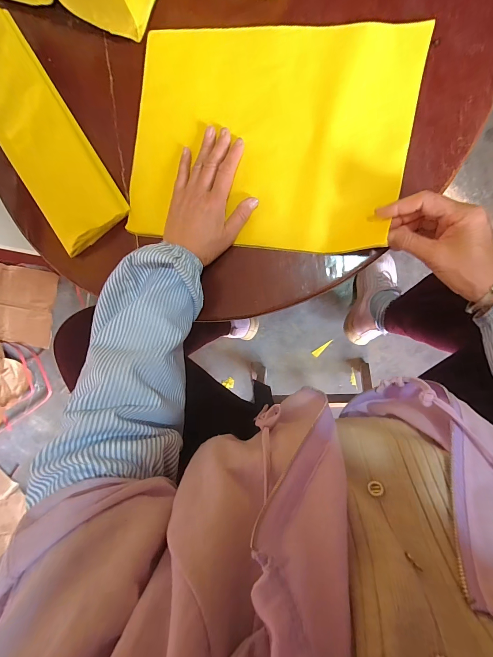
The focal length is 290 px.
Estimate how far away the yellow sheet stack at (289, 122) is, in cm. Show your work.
Edges: (136, 131), (412, 131)
Real size ≈ 35.2 cm
Size in pixels = 412 - 136 = 276 px
Distance = focal length × real size / size in pixels = 290 × 35.2 / 276 = 37.0 cm
